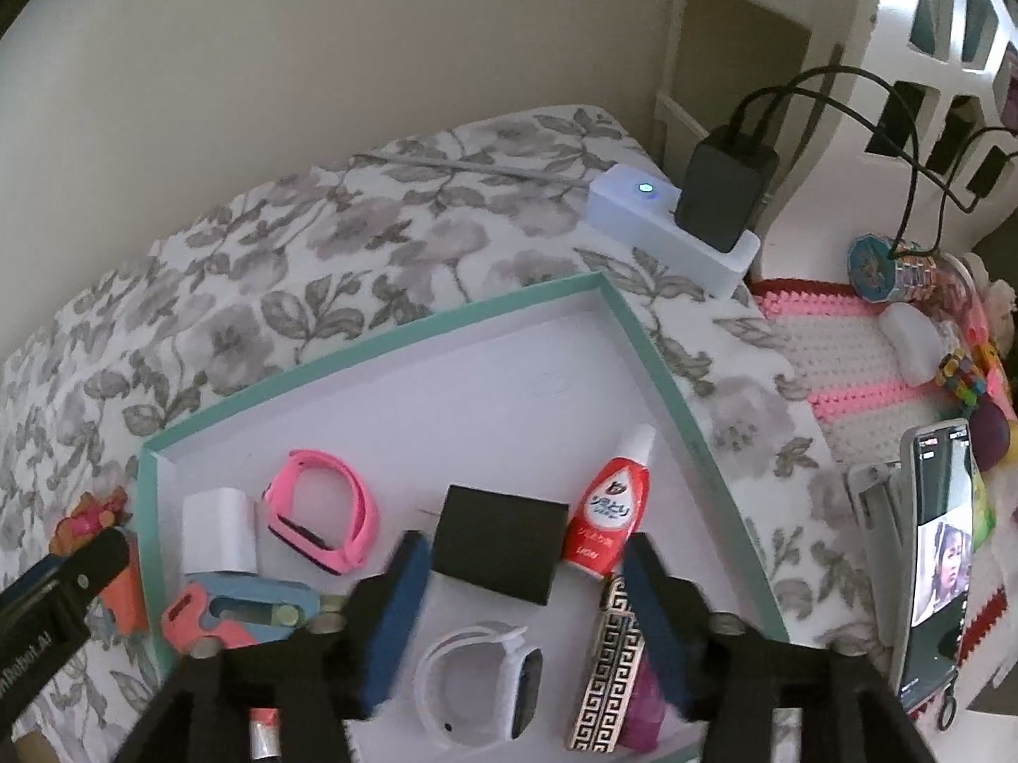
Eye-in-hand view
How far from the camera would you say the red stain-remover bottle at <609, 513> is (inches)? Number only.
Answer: 7.0
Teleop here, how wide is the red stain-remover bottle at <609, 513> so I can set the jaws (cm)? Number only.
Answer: 2.6
